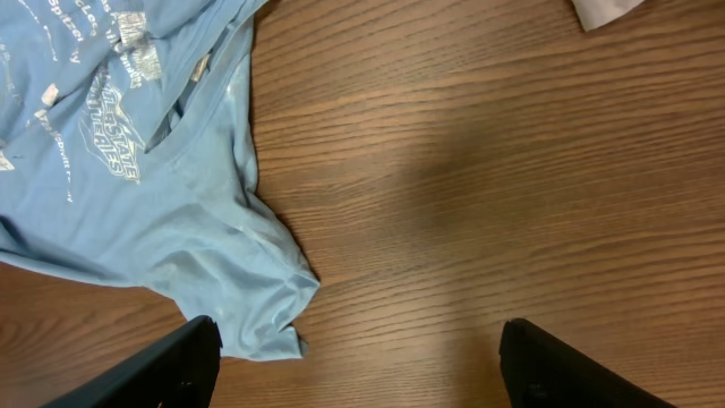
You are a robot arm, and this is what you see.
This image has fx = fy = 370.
> From the fingertips, how far forward (along the gripper axis) is the cloth at (131, 210)? I need it in cm. Number only.
27.0
> To grab the cloth at (131, 210), do I steer left or right?
left
